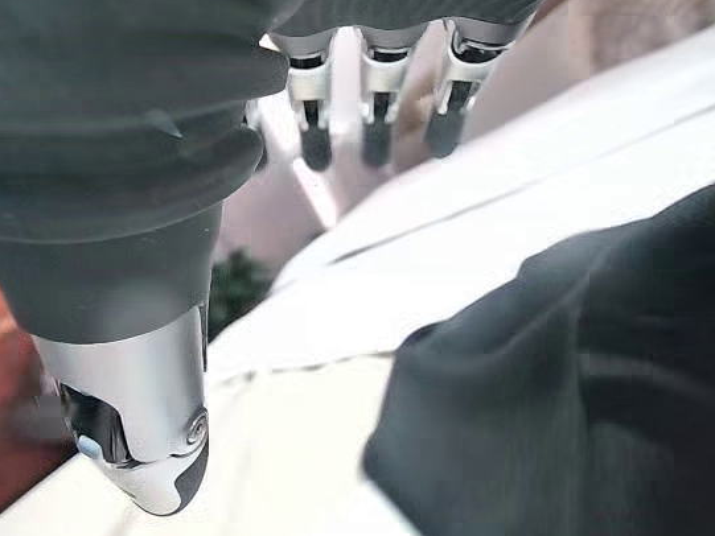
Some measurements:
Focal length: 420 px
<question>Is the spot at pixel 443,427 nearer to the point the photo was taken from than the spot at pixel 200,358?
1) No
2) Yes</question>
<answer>1</answer>
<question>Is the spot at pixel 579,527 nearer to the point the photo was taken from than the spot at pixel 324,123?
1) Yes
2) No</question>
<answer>1</answer>
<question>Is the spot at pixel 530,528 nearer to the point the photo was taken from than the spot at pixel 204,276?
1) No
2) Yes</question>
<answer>1</answer>
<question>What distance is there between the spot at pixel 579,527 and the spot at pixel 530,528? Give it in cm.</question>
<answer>1.5 cm</answer>
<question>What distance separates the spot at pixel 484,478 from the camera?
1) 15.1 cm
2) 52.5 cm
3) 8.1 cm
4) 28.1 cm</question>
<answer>1</answer>
